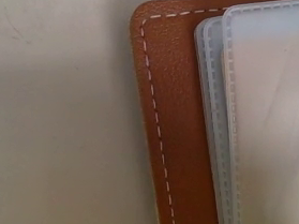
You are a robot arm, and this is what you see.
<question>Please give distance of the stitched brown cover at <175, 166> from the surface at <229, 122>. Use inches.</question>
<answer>approx. 0.6in</answer>
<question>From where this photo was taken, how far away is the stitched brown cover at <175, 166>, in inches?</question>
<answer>approx. 3.6in</answer>
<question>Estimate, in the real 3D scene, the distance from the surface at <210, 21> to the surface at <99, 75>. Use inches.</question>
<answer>approx. 1.0in</answer>
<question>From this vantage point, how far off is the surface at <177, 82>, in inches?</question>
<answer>approx. 3.5in</answer>
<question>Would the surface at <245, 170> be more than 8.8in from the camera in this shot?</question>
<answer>no</answer>
